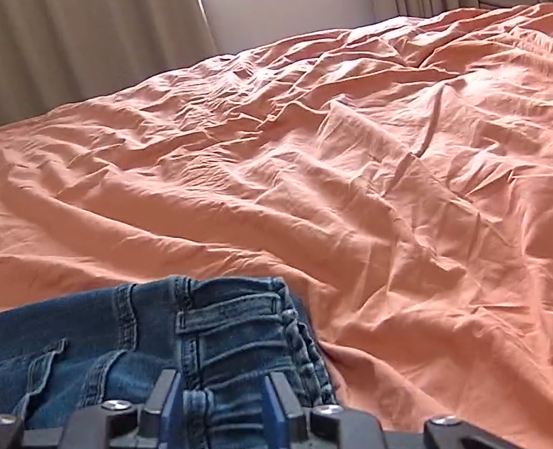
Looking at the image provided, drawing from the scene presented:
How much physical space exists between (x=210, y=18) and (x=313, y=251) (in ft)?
4.677

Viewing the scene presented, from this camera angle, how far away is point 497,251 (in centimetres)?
33.7

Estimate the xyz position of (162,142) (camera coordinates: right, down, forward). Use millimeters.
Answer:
(-140, -102, 645)

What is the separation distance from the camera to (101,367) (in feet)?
0.854

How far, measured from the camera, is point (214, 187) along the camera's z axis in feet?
1.684

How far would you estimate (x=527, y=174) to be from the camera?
390mm

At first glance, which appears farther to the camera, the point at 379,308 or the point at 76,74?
the point at 76,74

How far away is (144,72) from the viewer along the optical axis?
5.078 ft

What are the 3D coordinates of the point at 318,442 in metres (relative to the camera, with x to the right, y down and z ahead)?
(0.008, 0.039, 0.091)

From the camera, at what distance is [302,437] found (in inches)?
3.66

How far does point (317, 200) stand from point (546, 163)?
20.5 cm

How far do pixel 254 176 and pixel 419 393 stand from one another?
12.13 inches

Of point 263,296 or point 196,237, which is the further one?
point 196,237

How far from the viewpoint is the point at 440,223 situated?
1.237ft

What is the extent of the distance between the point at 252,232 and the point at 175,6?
4.169ft

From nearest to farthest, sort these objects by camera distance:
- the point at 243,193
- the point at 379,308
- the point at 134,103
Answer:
the point at 379,308 → the point at 243,193 → the point at 134,103

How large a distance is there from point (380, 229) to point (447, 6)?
146.4 cm

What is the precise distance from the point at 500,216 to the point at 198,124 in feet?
1.484

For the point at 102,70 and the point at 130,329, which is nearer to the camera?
the point at 130,329

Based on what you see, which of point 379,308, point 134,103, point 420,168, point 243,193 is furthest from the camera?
point 134,103

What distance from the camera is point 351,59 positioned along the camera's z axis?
799 mm

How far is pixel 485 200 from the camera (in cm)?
39.0

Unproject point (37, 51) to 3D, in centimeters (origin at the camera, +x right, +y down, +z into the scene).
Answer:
(-72.0, -54.5, 146.7)
